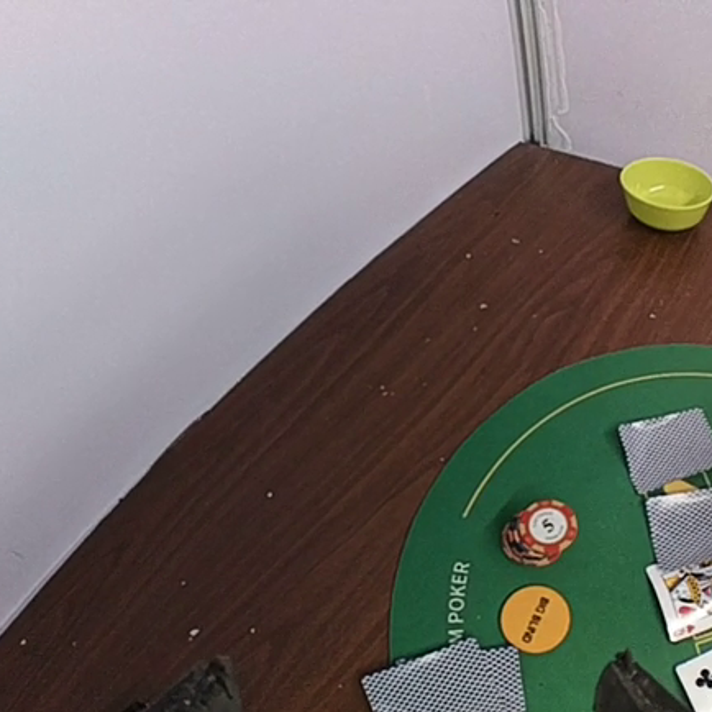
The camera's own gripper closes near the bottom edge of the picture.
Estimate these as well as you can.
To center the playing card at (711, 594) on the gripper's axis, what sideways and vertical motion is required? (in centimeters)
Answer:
It's 20.7 cm right and 17.2 cm down.
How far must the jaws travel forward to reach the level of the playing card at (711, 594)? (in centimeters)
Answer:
19.0 cm from the fingertips.
